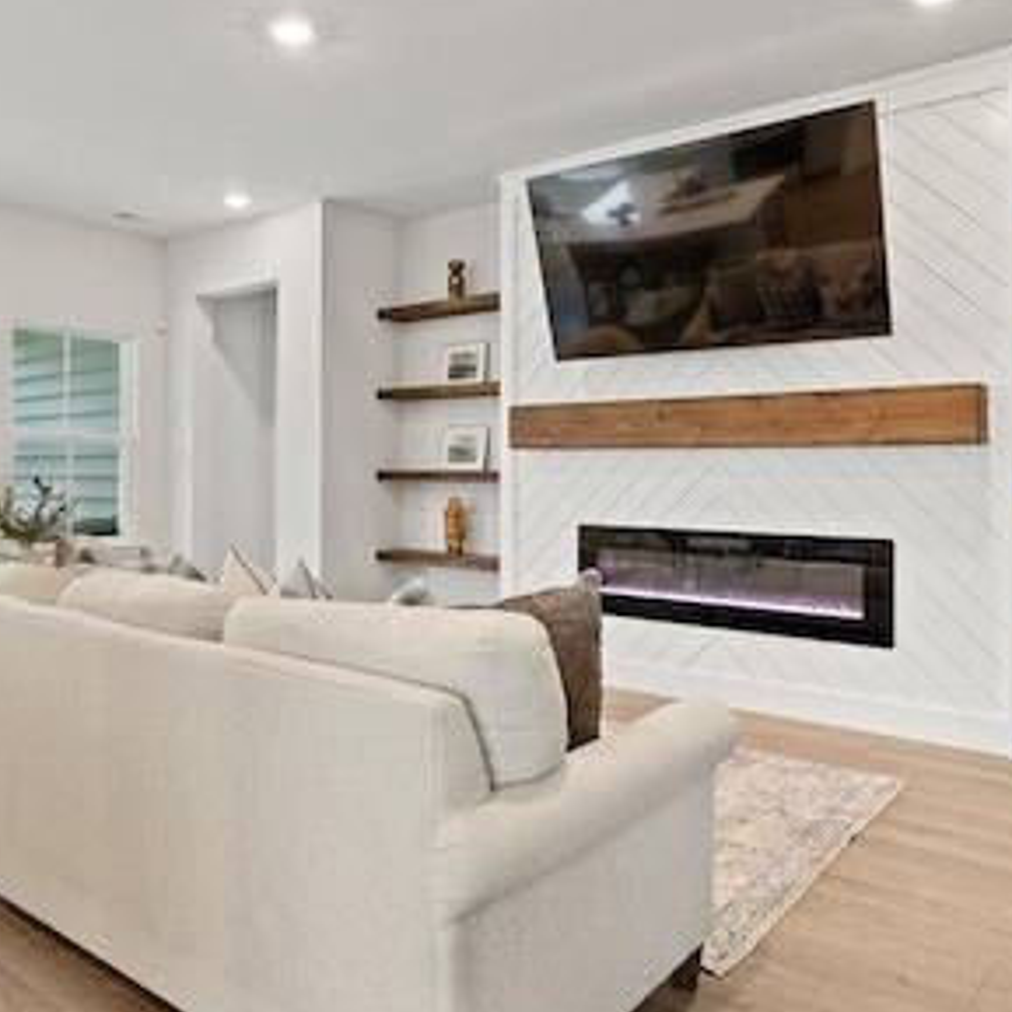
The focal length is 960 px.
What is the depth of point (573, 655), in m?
1.86
